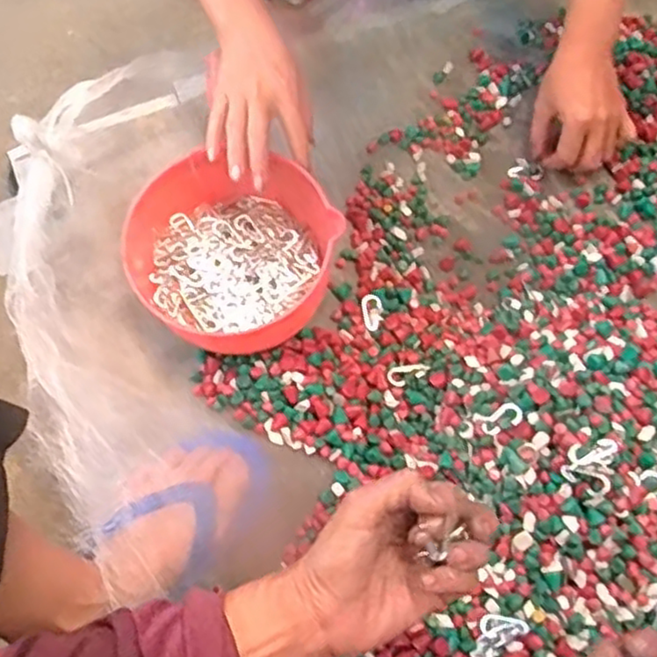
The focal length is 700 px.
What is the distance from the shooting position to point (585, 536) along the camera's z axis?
0.548m

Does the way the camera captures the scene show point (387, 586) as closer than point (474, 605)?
Yes

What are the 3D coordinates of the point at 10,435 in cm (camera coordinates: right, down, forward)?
(-18.3, 6.1, 40.0)

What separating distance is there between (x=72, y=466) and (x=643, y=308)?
0.539 meters

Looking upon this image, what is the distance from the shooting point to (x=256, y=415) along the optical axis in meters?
0.640

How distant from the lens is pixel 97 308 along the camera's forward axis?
69.2 cm

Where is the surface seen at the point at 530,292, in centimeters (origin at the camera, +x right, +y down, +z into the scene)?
(20.2, -3.5, 69.5)

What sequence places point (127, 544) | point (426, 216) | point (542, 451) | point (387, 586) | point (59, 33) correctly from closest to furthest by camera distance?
point (387, 586) → point (127, 544) → point (542, 451) → point (426, 216) → point (59, 33)

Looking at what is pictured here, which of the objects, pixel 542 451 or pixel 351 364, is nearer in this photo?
pixel 542 451

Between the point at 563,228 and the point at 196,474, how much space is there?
1.453 ft

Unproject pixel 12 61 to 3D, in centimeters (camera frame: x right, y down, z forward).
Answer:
(-44.9, -38.0, 98.9)

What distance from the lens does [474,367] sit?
24.60 inches

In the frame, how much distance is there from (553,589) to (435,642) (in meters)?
0.103

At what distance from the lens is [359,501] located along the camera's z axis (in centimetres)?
37.4

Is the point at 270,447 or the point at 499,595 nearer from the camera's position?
the point at 499,595

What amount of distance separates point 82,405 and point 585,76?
21.89 inches

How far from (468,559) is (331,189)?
461 mm

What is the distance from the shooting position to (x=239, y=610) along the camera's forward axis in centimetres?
36.5

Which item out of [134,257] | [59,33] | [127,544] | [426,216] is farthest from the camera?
[59,33]

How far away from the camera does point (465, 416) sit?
0.608 meters

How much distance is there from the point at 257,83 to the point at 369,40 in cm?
26.1

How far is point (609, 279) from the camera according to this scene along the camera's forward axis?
69.3cm

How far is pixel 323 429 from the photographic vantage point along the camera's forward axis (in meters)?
0.625
